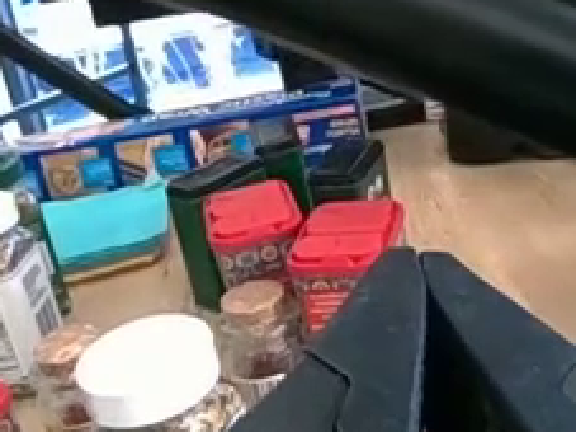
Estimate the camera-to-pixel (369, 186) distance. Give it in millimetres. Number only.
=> 466
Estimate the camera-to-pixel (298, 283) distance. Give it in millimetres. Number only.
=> 375
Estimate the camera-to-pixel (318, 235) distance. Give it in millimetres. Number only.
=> 390
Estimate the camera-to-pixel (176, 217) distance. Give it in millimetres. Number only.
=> 493
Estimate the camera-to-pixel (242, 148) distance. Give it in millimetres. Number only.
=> 705
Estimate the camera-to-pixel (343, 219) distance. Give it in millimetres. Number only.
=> 399
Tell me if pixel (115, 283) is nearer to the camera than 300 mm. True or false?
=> false
